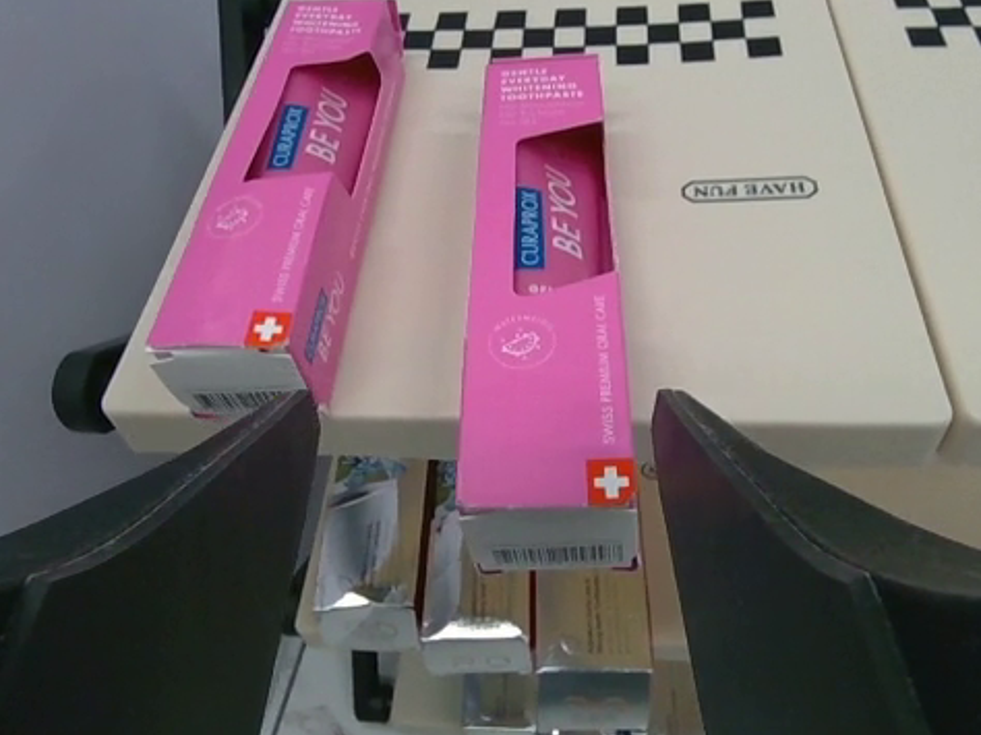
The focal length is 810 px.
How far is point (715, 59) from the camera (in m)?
0.301
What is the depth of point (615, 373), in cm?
17.6
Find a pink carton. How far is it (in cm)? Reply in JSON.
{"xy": [253, 311], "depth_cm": 19.7}
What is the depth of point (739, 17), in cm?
31.4
